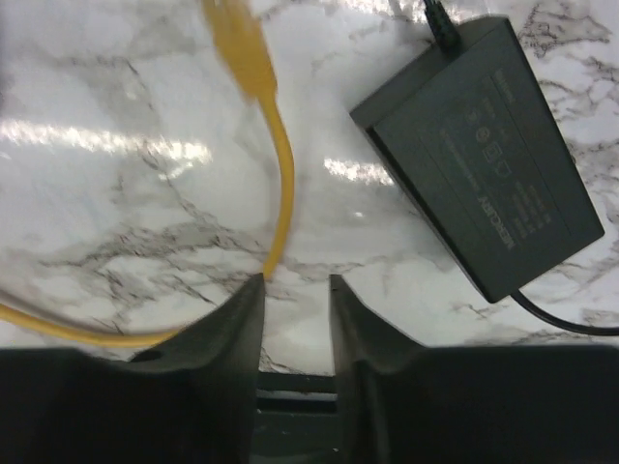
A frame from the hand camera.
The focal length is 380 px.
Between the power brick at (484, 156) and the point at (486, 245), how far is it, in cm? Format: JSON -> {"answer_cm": 3.9}
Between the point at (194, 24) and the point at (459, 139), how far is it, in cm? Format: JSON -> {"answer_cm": 10.9}
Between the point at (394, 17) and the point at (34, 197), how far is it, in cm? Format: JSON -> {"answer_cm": 17.3}
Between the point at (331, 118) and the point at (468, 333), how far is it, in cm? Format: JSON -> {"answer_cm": 15.6}
